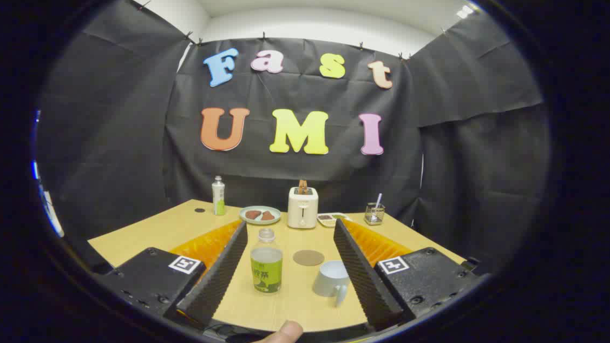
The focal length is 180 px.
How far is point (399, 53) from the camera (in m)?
1.087
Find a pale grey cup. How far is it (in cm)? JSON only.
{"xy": [333, 279], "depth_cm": 23.6}
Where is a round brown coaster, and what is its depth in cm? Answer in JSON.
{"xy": [308, 257], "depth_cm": 41.8}
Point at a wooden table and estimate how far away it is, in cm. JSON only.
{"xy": [159, 228], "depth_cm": 42.5}
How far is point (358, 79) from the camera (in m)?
1.060
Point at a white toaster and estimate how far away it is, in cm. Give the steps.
Pixel: (302, 208)
Edge pixels: (288, 206), (318, 209)
Apparent size = √((318 - 288)² + (209 - 206)²) = 30 px
Physical size ≈ 12.1 cm
Distance = focal length × physical size / apparent size = 180 × 12.1 / 30 = 72.6 cm
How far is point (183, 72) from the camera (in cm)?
94.5
